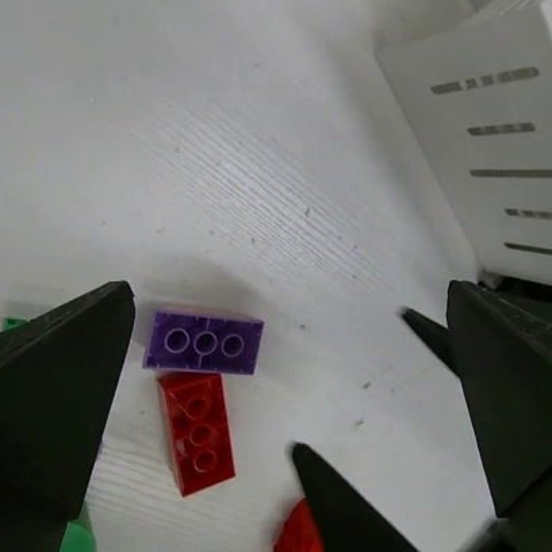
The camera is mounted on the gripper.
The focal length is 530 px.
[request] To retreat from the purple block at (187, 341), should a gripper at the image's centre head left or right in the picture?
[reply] right
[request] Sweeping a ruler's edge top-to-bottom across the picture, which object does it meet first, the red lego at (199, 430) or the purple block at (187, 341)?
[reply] the purple block
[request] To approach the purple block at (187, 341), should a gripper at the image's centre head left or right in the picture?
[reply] left
